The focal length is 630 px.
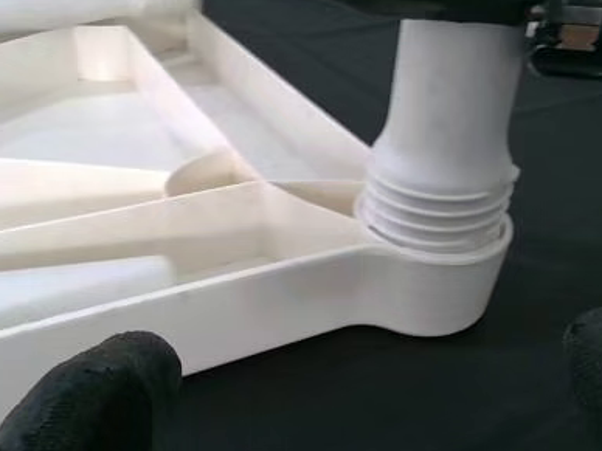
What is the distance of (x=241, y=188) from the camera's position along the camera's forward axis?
234 mm

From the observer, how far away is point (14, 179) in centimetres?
24.6

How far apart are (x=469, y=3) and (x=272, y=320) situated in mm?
111

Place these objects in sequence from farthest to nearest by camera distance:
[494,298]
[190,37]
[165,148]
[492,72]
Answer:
1. [190,37]
2. [165,148]
3. [494,298]
4. [492,72]

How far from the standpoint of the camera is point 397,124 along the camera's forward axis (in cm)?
20.2

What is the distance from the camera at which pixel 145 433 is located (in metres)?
0.083

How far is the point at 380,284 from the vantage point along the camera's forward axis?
0.700ft

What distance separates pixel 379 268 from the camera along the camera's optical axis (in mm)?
210

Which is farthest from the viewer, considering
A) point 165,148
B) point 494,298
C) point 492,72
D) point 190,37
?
point 190,37

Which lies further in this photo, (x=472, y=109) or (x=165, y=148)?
(x=165, y=148)

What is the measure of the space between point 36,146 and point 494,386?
10.40 inches

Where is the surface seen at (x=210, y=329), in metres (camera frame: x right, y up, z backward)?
(-0.028, -0.033, -0.196)

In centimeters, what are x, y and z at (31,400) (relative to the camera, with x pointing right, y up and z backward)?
(-3.1, -2.0, -7.2)

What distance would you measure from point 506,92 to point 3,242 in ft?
0.544

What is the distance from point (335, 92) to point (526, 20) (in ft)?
0.891

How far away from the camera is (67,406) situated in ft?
0.231

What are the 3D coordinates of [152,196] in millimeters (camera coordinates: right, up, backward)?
(-56, 11, -245)

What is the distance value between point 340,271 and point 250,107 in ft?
0.694

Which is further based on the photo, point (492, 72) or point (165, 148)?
point (165, 148)

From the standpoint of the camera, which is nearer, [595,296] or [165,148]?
[595,296]

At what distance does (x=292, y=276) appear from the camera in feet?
0.660

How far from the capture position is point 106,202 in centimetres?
25.2

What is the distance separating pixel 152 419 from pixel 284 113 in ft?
0.931
